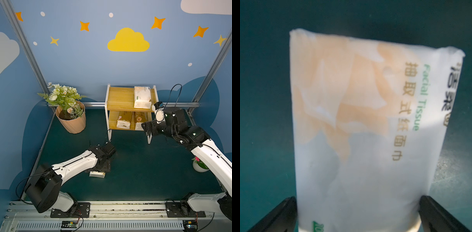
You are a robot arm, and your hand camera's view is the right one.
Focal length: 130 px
In the camera on the hand, the loose white pack located at (365, 120) is how much up or down from the gripper center line? I need it in inches. Reply in plain English.

Estimate: 2.2 in up.

